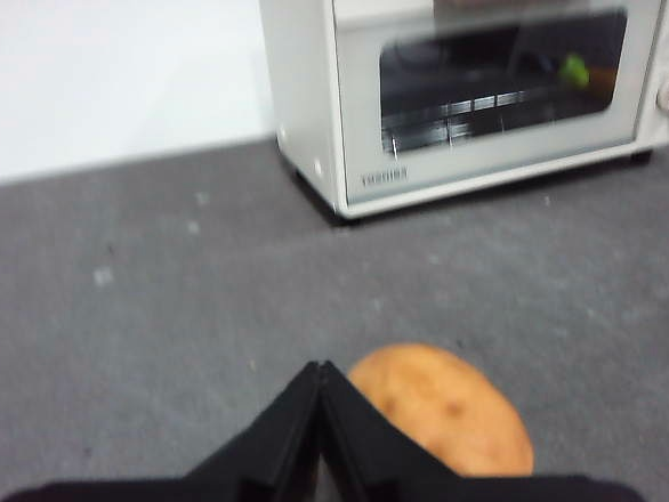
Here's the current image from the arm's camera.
relative position of the potato at x=442, y=406 wrt fingertips in gripper coords
4.8 centimetres right, then 5.1 centimetres down, then 7.1 centimetres forward
